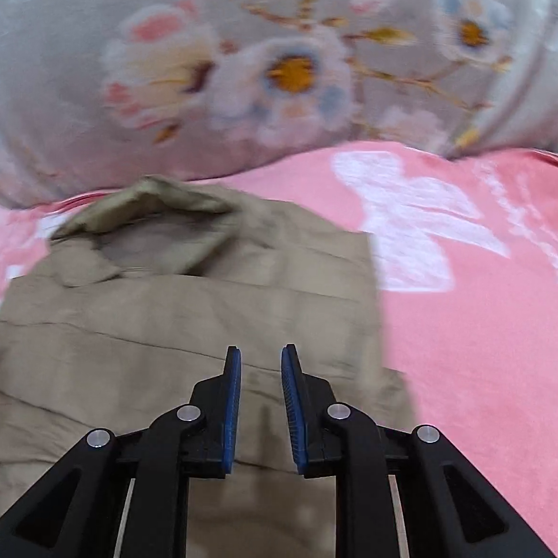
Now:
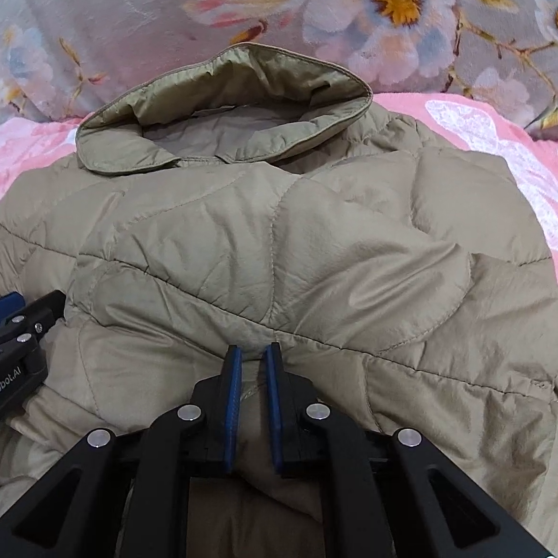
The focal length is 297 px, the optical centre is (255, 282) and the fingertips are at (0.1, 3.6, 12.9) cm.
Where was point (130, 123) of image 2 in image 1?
[85, 232]
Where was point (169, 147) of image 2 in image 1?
[115, 255]
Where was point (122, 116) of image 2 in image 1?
[78, 229]
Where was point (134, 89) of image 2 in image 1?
[83, 210]
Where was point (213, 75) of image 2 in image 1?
[136, 199]
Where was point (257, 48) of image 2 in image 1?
[158, 181]
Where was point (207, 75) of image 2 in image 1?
[131, 199]
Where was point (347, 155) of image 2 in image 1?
[237, 253]
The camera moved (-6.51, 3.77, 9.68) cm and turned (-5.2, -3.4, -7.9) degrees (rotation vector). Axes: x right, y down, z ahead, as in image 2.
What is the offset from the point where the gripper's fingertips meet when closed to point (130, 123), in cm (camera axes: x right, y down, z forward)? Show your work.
Match in image 1: (85, 232)
Lens distortion: too large to triangulate
Depth ≈ 24.6 cm
Right of the camera ≈ -12.4 cm
Down from the camera ≈ -15.8 cm
Offset = (right, down, depth) − fingertips = (-12.4, -15.8, 24.6) − (0.1, 3.6, 12.9) = (-12.5, -19.4, 11.7) cm
Is that point where the fingertips would close? no
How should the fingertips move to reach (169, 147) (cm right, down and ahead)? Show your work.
Match in image 1: (115, 255)
Lens distortion: too large to triangulate
Depth ≈ 24.0 cm
Right of the camera ≈ -7.7 cm
Down from the camera ≈ -12.1 cm
Offset = (right, down, depth) − fingertips = (-7.7, -12.1, 24.0) − (0.1, 3.6, 12.9) = (-7.8, -15.7, 11.1) cm
Is that point where the fingertips would close? no
